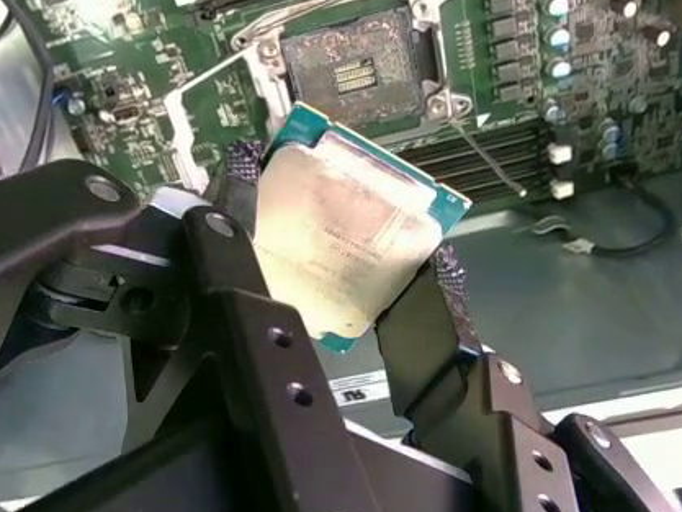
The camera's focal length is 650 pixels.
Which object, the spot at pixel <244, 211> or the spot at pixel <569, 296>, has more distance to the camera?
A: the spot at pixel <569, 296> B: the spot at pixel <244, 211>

A

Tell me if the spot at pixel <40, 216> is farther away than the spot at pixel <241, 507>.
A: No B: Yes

B

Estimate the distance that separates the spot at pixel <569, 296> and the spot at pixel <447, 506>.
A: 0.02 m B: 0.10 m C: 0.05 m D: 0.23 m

D

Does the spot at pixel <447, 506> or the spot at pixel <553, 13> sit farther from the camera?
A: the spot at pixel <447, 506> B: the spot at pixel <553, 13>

B

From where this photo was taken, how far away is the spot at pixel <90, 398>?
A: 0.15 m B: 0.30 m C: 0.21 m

B

